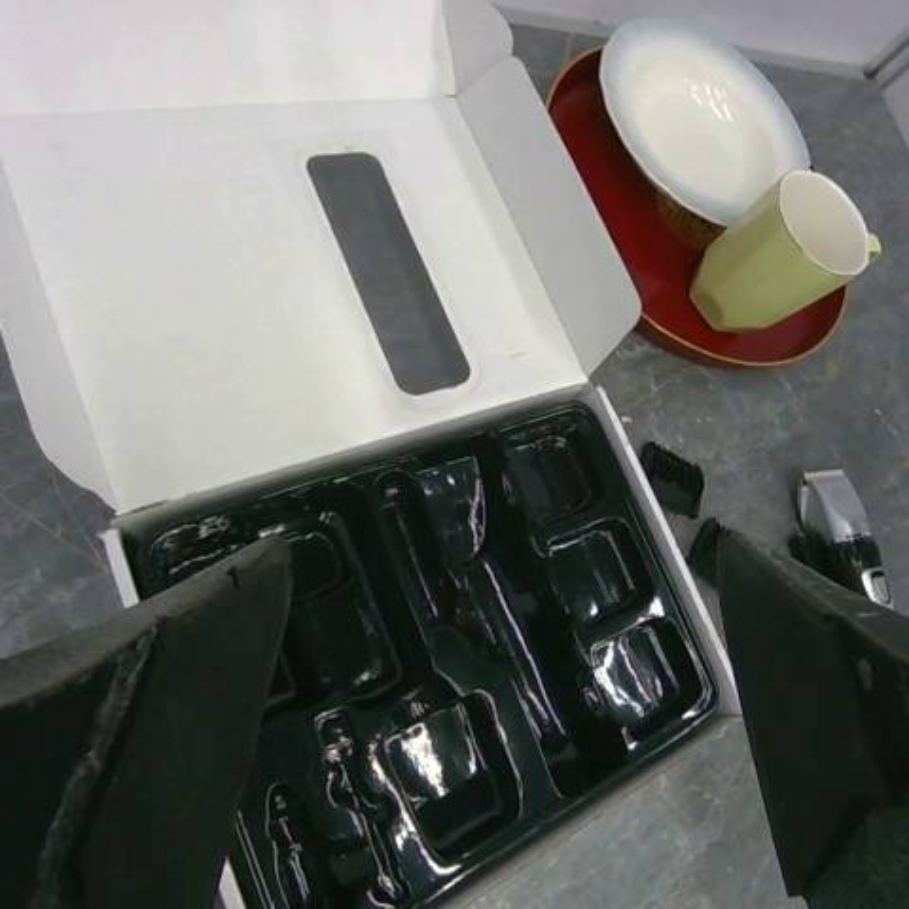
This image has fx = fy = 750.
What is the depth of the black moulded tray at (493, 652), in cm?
35.1
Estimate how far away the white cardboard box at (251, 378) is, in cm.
36.0
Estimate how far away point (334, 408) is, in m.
0.37
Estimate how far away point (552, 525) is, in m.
0.41
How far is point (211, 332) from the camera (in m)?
0.35
